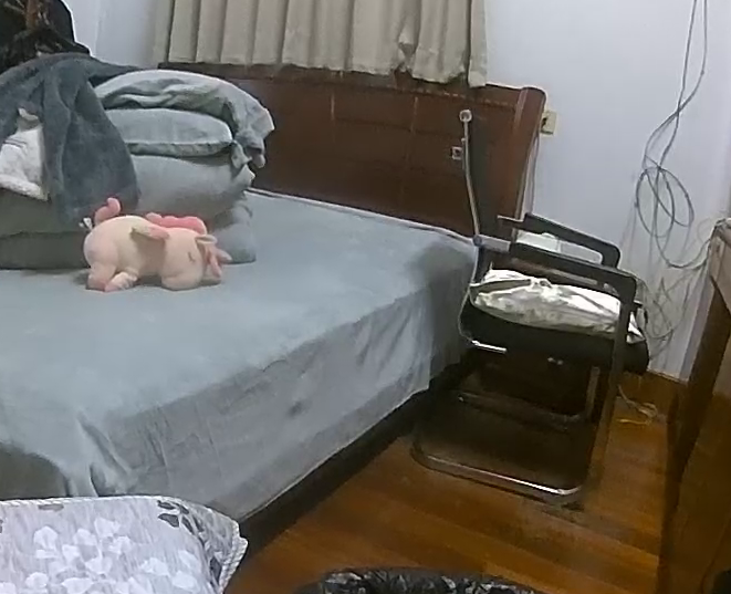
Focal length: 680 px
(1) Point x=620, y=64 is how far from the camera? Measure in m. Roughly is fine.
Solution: It's roughly 2.3 meters from the lens.
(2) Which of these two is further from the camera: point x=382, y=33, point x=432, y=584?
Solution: Point x=382, y=33 is deeper.
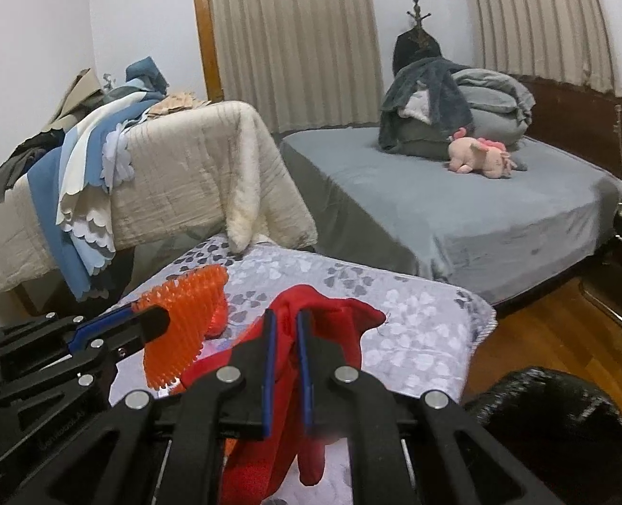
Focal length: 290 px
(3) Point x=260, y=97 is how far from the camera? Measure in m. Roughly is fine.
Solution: It's roughly 2.2 meters from the lens.
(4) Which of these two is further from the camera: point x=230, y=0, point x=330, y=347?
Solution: Point x=230, y=0 is deeper.
